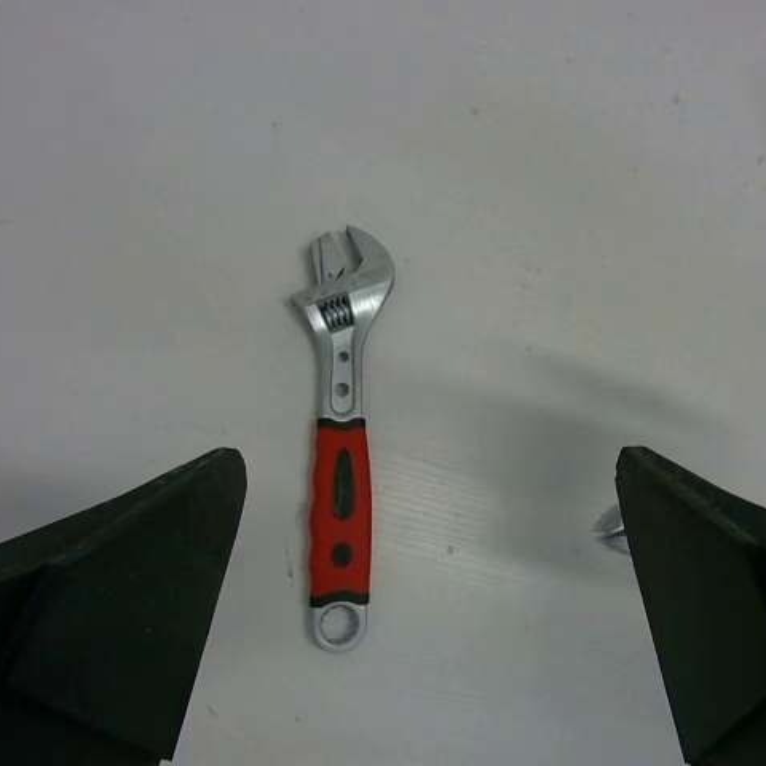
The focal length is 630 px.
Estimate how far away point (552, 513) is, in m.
0.41
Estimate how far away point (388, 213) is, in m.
0.42
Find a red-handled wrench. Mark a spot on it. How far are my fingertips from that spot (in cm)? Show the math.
Where the fingertips would meet: at (428, 460), depth: about 14.9 cm
Red-handled wrench: at (340, 307), depth: about 37.9 cm
Ahead = object depth - fingertip depth = 37.9 - 14.9 = 23.0 cm
Right of the fingertips: about -6.2 cm
Down from the fingertips: about -6.8 cm
Total distance = sqrt(ahead^2 + right^2 + down^2) = sqrt(23.0^2 + (-6.2)^2 + (-6.8)^2) = 24.8 cm
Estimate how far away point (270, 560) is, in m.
0.35
